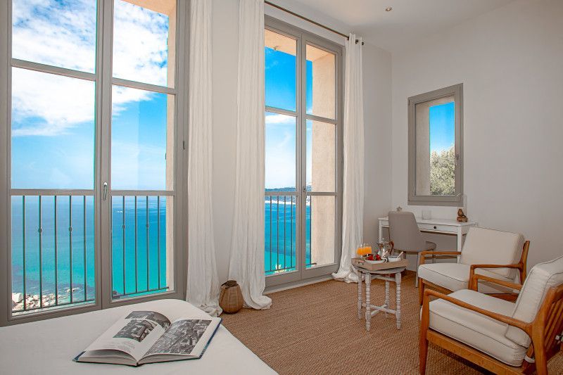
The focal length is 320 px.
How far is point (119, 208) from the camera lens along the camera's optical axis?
2920 mm

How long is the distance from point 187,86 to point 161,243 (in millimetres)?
1614

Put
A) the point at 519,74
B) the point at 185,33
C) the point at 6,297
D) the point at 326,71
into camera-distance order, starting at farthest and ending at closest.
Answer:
the point at 326,71
the point at 519,74
the point at 185,33
the point at 6,297

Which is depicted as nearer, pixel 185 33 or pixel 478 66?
pixel 185 33

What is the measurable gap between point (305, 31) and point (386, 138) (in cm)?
205

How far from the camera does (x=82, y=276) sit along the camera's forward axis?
279 centimetres

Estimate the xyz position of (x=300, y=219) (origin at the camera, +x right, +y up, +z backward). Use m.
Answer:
(0.24, -0.40, -3.99)

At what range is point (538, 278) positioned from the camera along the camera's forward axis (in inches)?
62.4

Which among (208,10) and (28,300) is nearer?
(28,300)

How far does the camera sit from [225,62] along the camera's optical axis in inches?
132

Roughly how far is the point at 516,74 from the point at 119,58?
171 inches

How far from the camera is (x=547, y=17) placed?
350 centimetres

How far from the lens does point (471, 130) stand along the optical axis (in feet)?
13.6

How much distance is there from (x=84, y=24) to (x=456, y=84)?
437 cm

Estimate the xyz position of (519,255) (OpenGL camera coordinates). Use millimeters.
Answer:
(2078, -597, -2771)

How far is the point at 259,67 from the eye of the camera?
3.45m

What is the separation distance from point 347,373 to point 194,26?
3197mm

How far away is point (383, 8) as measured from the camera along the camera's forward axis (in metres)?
3.92

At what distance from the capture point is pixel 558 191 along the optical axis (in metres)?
3.38

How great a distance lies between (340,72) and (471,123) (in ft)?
6.08

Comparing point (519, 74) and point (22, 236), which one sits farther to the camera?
point (519, 74)

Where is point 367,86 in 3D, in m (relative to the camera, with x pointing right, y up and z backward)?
(1.29, 1.53, -4.77)

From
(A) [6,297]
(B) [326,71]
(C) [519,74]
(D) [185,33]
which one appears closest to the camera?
(A) [6,297]
